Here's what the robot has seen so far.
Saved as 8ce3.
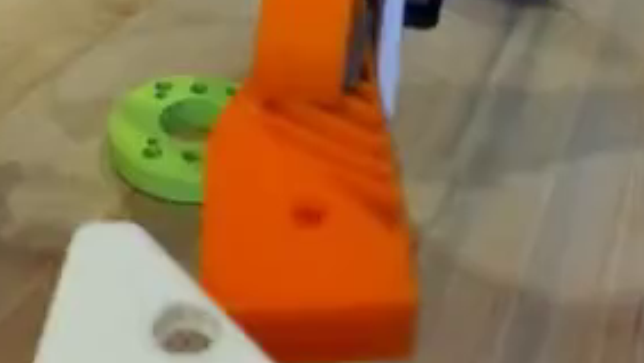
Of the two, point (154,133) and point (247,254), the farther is point (154,133).
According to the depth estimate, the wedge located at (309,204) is 138 mm from the camera.
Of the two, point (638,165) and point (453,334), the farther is point (638,165).
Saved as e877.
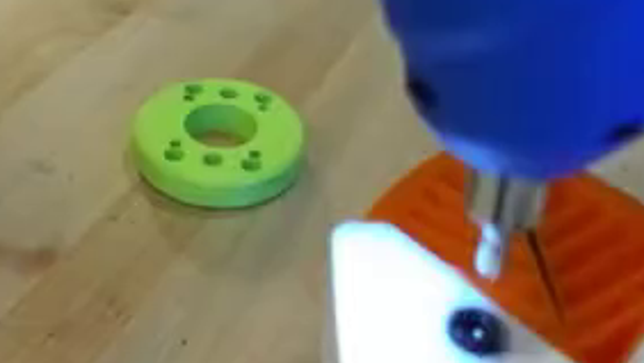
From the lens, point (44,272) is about 367 mm away.
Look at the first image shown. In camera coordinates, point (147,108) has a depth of 434 mm.
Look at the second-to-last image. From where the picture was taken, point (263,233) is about 133 mm away.
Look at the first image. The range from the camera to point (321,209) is 138 mm.
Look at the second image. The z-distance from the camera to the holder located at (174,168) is 403 mm.
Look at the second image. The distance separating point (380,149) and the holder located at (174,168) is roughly 122 mm.
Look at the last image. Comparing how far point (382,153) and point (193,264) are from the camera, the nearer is point (193,264).
